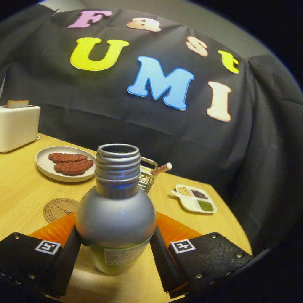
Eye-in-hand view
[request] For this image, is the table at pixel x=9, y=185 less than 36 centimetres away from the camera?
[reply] yes
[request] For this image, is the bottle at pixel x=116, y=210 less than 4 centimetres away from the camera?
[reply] no
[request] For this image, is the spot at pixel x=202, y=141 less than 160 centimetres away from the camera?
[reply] yes
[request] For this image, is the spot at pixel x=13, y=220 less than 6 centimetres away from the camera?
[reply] no
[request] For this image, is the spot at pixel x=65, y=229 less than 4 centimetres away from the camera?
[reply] no
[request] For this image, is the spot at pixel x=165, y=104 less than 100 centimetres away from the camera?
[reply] yes
